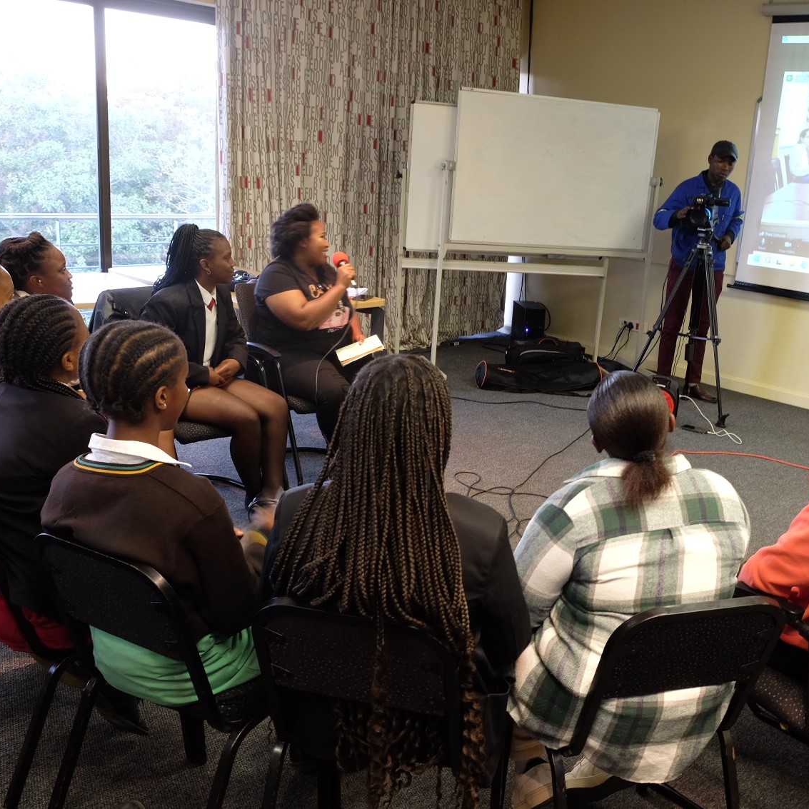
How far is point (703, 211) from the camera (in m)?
4.359
